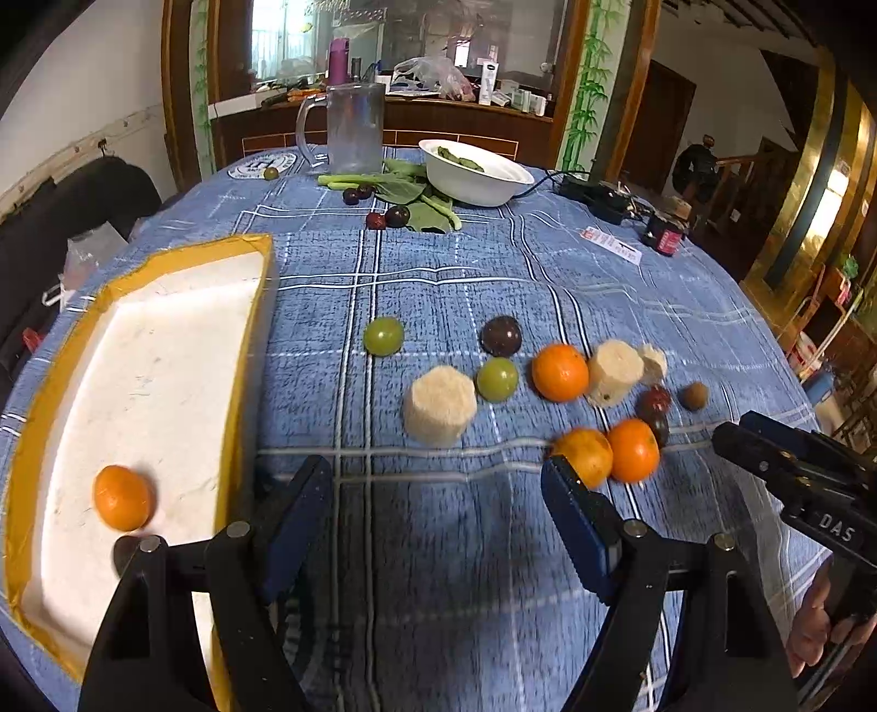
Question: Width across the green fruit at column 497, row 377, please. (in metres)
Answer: 0.023 meters

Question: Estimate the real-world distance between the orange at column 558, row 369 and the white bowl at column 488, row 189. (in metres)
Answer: 0.258 meters

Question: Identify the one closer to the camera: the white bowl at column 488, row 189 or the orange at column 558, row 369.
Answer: The orange

